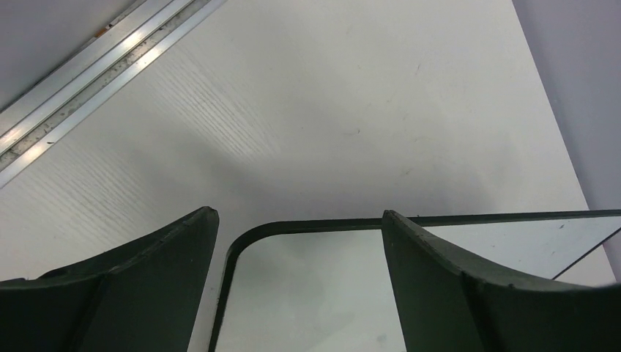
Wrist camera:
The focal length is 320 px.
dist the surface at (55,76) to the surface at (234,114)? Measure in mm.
152 millimeters.

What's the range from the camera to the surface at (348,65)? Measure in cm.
36.2 centimeters.

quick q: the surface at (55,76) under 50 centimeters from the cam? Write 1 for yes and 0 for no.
1

